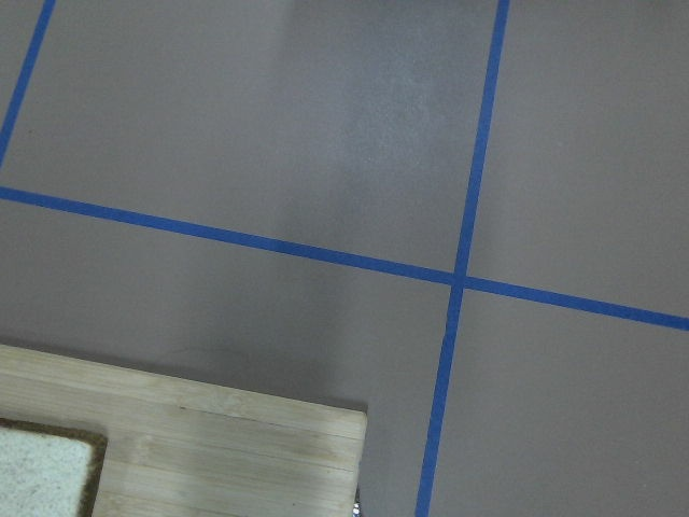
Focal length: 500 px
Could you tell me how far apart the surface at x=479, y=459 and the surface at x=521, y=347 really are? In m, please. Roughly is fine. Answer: Measured in 3D, the distance from the surface at x=479, y=459 to the surface at x=521, y=347 is 0.09 meters.
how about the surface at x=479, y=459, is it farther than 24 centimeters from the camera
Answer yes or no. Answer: Yes.
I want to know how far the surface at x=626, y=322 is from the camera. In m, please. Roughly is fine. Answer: In this image, the depth of the surface at x=626, y=322 is roughly 0.40 meters.
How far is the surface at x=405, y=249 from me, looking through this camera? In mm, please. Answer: The surface at x=405, y=249 appears at a camera distance of 415 millimeters.
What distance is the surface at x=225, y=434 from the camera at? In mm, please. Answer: From the lens, the surface at x=225, y=434 is about 372 millimeters away.
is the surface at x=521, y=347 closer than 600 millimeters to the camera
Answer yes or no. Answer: Yes.
